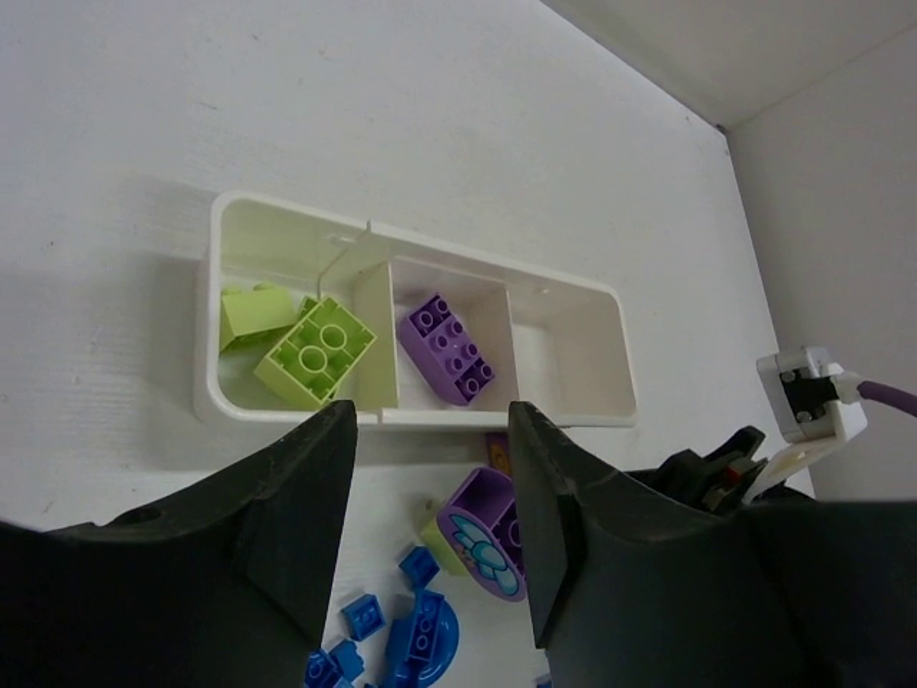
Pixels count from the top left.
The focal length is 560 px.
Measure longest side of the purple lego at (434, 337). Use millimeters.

approx. 60 millimeters

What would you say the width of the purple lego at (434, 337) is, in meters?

approx. 0.035 meters

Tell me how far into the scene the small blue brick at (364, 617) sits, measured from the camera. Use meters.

approx. 0.273 meters

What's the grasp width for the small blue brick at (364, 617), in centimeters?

approx. 1.7 centimeters

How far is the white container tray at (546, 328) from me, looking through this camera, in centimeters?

approx. 42.1 centimeters

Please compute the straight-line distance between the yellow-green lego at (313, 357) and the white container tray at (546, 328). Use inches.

approx. 8.4 inches

